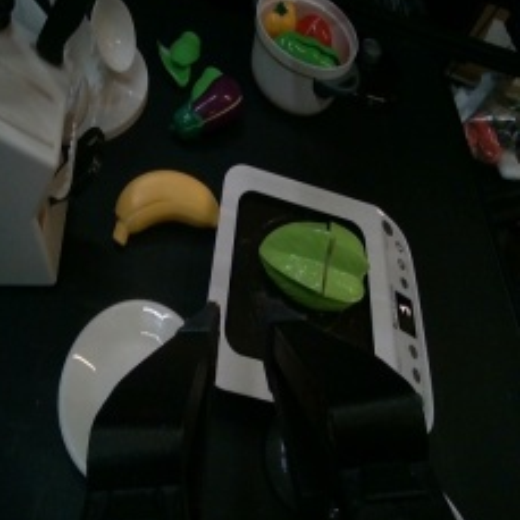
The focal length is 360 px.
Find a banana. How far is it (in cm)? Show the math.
Location: (169, 198)
Edges: (117, 211), (211, 194)
Size in pixels = √((211 - 117)² + (211 - 194)²) = 96 px
Actual size ≈ 7.7 cm
Distance from the camera = focal length × actual size / size in pixels = 360 × 7.7 / 96 = 28.9 cm
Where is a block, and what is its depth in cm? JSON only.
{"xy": [5, 137], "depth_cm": 17.7}
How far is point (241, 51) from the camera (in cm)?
41.5
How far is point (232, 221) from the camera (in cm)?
28.9
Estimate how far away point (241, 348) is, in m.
0.247
